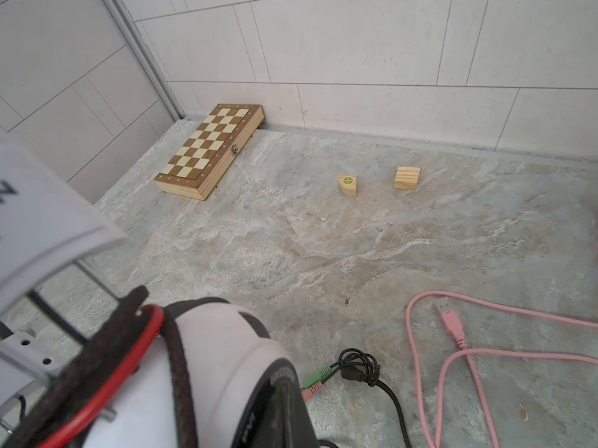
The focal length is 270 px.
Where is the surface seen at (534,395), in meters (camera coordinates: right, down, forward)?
(0.208, 0.142, 0.241)

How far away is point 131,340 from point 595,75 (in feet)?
1.63

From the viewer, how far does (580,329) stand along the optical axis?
0.27m

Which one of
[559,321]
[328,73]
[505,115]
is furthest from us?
[328,73]

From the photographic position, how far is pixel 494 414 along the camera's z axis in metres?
0.24

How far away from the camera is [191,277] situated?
15.77 inches

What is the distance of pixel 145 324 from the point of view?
6.8cm

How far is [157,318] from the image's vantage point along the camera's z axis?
0.231 feet

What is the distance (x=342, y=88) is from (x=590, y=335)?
0.44 metres

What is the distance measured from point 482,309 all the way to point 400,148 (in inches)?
10.42

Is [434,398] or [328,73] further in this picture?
[328,73]

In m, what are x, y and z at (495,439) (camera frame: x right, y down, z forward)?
(0.167, 0.172, 0.226)

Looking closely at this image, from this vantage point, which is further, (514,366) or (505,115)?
(505,115)

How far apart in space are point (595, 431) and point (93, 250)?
1.191ft

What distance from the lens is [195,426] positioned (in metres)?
0.06

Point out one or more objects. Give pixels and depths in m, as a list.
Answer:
- pink USB plug (451, 323): 0.283 m

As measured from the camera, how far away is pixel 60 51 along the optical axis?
0.54 metres

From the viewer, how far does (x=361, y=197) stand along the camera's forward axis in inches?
16.51
